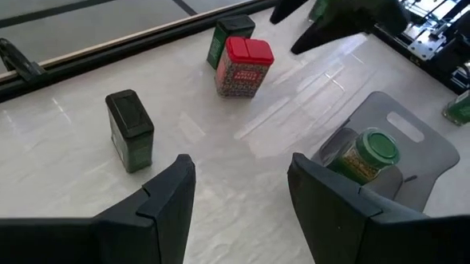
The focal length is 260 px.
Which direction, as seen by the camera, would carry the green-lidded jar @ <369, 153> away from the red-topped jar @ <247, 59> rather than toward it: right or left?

right

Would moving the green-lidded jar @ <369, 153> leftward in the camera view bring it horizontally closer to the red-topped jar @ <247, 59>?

yes

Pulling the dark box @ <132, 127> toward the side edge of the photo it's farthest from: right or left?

right

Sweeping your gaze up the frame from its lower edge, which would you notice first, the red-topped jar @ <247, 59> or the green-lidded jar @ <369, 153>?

the green-lidded jar

